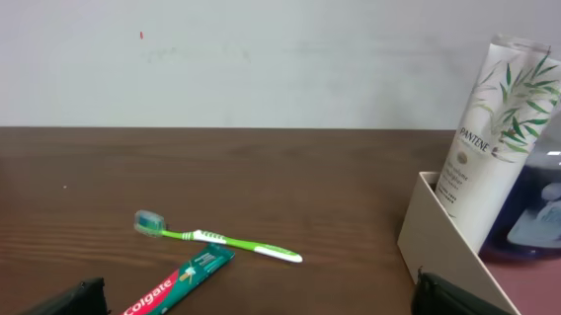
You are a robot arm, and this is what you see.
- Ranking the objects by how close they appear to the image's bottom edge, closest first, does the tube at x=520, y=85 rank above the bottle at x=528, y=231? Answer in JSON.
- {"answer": "no"}
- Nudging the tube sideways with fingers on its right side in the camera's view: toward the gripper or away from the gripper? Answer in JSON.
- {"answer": "toward the gripper"}
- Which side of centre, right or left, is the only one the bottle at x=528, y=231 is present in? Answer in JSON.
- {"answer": "right"}
